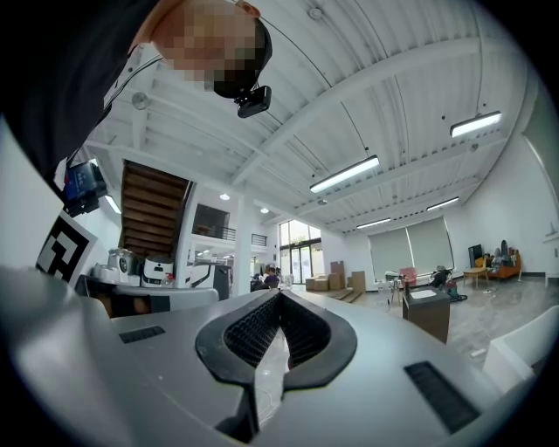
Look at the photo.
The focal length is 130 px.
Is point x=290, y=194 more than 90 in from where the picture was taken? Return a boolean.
true
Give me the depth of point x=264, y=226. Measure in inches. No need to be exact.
275 in
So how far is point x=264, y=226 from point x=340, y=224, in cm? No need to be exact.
391 cm
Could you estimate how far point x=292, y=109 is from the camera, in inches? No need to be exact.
48 in
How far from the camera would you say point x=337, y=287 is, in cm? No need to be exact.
491 cm
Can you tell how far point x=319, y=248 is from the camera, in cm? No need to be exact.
557 cm
